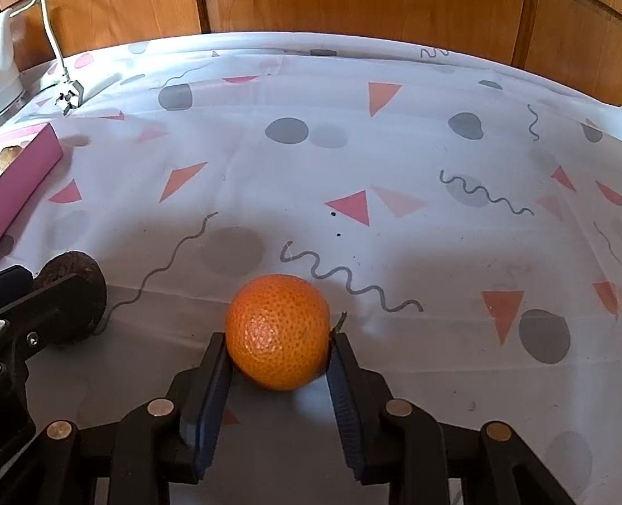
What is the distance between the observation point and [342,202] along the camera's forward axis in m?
0.188

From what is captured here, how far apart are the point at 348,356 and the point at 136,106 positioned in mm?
268

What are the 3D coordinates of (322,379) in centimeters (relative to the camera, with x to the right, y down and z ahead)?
(0.5, 4.7, 12.0)

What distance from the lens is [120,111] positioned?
248 mm

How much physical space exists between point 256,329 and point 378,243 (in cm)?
8.6

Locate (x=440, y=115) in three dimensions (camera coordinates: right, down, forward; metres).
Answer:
(0.102, -0.105, 0.239)

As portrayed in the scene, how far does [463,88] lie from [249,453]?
349 mm

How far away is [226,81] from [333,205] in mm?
142

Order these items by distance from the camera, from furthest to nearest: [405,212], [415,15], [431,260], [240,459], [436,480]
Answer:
[415,15], [405,212], [431,260], [240,459], [436,480]

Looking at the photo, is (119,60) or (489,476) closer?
(489,476)

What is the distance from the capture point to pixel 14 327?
0.238 feet

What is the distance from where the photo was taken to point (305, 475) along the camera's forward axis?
0.096 m

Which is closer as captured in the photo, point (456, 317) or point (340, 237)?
point (456, 317)

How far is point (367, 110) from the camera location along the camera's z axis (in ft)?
0.795

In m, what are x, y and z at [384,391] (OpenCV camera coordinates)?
(0.022, 0.040, 0.091)

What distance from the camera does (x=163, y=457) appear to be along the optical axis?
6.2 centimetres

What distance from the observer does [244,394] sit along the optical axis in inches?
4.53

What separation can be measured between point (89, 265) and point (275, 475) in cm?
11.0

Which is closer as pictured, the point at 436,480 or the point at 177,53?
the point at 436,480

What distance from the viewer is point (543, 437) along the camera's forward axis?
0.100 meters

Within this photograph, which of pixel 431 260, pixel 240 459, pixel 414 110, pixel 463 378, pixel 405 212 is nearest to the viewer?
pixel 240 459

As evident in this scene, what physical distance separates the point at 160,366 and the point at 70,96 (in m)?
0.328

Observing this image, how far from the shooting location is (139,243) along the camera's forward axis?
0.525ft
